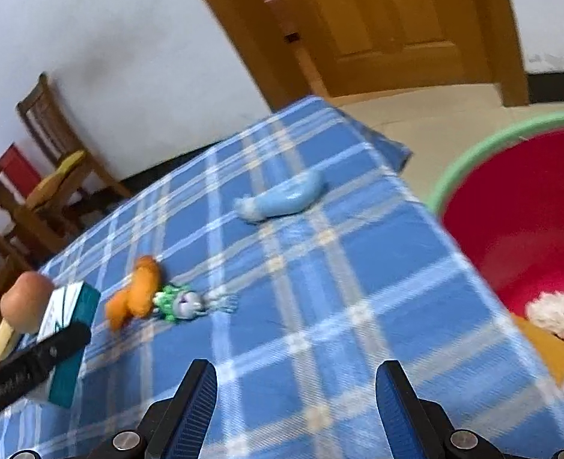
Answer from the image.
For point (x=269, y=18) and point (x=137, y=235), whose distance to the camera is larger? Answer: point (x=269, y=18)
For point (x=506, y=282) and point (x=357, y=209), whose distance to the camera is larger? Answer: point (x=506, y=282)
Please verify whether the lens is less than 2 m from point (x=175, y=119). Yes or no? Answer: Yes.
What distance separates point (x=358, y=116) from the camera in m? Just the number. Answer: 1.51
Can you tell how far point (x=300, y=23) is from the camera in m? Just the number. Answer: 1.49
